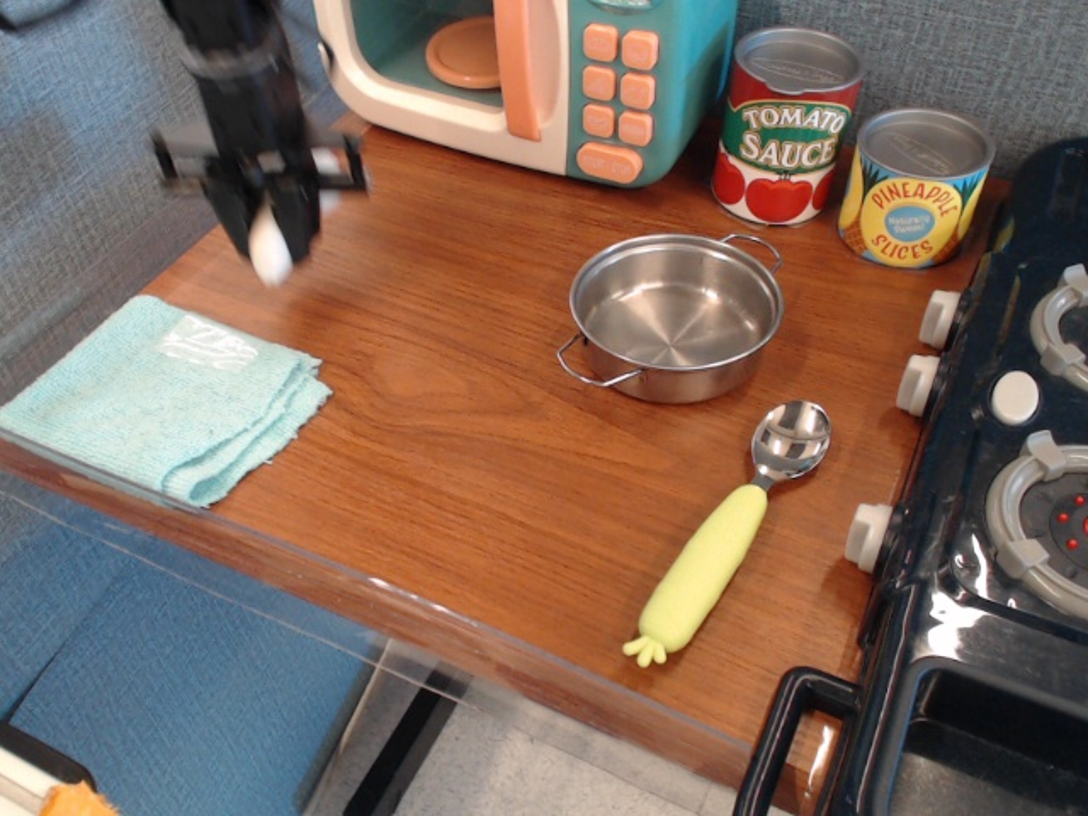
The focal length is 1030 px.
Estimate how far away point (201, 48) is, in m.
0.429
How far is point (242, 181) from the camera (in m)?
0.486
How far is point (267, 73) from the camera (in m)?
0.450
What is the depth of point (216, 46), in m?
0.429
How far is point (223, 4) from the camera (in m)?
0.415
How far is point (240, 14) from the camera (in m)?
0.419
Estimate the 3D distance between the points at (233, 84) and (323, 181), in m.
0.060
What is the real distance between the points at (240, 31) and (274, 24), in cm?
3.6
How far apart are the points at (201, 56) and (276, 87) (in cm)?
3.9
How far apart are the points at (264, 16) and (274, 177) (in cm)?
7.7
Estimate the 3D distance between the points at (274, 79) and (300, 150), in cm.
3.2
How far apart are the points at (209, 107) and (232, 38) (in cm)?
3.7
